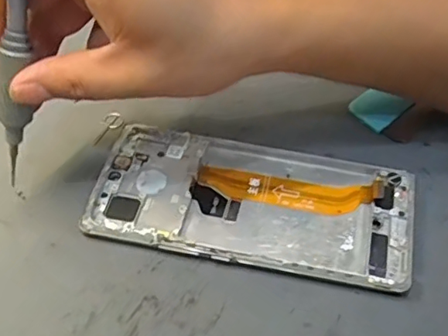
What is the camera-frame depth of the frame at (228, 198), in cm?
27.9
